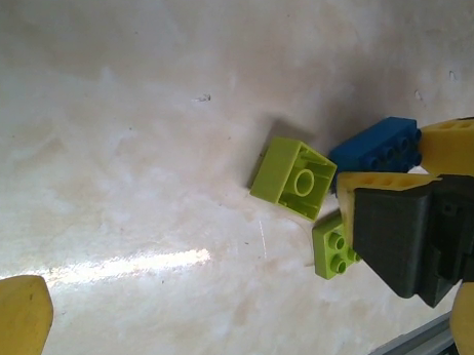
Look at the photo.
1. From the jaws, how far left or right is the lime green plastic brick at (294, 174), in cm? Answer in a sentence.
The sideways correction needed to align the end effector with the lime green plastic brick at (294, 174) is 2.0 cm to the right.
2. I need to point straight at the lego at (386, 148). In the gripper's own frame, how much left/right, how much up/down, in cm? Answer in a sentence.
Aligning the claw with the lego at (386, 148) in the tool frame takes 7.6 cm to the right and 2.6 cm down.
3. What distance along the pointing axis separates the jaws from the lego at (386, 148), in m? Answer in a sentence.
Along the tool axis, the lego at (386, 148) sits beyond the tool tip by 0.138 m.
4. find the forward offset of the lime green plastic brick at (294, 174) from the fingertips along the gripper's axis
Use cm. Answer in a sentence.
The fingertips would come level with the lime green plastic brick at (294, 174) after a forward move of 9.9 cm.
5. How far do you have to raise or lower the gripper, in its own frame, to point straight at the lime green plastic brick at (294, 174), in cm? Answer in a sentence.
The up/down move of the end effector in its own frame that lines it up with the lime green plastic brick at (294, 174) is 2.2 cm down.
